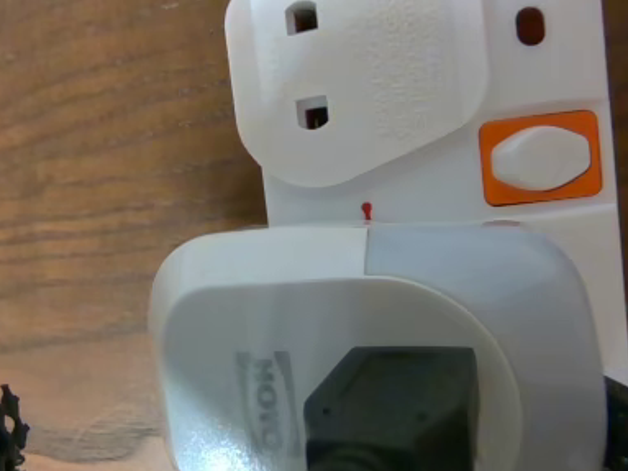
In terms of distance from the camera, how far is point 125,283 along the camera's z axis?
153 mm

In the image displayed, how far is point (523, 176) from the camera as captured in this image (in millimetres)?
102

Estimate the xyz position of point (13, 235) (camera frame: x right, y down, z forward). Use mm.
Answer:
(-96, 0, 160)

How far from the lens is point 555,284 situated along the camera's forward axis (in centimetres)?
7.7

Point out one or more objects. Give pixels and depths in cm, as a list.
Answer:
- white plug (225, 338): 8.3 cm

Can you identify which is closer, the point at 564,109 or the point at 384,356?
the point at 384,356

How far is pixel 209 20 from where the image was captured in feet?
0.459

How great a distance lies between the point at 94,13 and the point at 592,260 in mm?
140

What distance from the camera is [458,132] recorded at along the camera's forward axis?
0.102 m

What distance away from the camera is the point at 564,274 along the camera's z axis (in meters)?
0.078

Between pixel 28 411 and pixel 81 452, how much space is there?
23 millimetres

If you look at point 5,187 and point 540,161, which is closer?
point 540,161

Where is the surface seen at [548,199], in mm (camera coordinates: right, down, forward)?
(42, -7, 102)

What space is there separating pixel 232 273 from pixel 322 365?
0.020 m

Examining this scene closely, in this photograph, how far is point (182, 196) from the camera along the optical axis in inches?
5.75

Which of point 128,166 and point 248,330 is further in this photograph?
point 128,166

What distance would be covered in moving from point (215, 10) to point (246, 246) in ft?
0.277

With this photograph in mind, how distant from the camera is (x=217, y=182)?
0.143m
